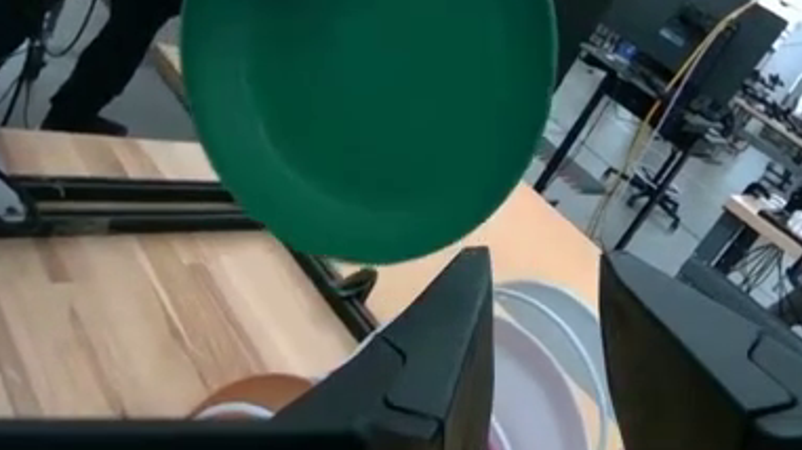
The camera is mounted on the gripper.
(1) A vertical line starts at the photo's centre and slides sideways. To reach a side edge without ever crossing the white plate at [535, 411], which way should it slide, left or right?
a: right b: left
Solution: b
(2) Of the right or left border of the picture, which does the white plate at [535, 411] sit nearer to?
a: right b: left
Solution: a
